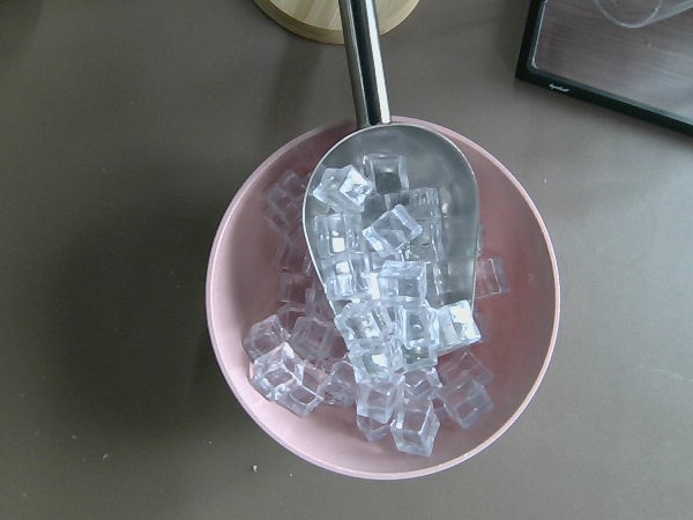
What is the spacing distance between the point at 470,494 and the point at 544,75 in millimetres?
320

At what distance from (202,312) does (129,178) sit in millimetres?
105

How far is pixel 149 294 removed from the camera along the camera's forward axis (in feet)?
1.194

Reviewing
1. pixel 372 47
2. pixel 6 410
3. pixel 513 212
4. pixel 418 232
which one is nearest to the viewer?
pixel 372 47

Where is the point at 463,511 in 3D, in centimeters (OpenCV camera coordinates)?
(8.5, 18.2, 39.0)

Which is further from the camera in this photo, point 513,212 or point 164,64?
point 164,64

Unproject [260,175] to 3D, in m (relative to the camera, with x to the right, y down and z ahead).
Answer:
(-0.046, -0.045, 0.285)

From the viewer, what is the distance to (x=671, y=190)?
43.6 centimetres

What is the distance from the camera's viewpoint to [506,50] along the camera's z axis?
41.9 cm

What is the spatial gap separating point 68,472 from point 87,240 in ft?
0.497

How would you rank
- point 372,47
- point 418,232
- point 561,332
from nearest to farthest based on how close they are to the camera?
point 372,47 → point 418,232 → point 561,332

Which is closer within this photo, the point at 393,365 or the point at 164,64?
the point at 393,365

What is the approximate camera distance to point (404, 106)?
402mm

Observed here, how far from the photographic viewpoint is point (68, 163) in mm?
360

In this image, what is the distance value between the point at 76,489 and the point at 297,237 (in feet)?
0.718

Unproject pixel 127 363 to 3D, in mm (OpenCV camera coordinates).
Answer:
(-147, 69, 359)

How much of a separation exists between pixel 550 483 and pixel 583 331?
0.117m

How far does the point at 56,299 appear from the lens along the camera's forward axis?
1.160 ft

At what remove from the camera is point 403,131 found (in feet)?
0.924

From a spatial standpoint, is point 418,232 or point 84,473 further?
point 84,473

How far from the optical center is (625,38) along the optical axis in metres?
0.433

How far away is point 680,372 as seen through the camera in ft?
1.399

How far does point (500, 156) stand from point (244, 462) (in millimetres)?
293
